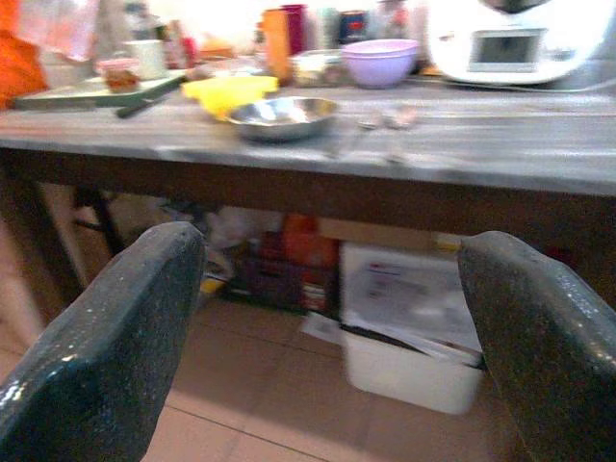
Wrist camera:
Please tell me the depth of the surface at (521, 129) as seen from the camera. Maybe 0.495 meters.
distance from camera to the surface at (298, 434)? Close to 0.904 meters.
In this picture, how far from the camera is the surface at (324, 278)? The surface at (324, 278) sits about 1.158 meters away.
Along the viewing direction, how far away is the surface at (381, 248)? Roughly 0.985 meters from the viewpoint.
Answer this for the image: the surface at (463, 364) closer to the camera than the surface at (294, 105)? No.
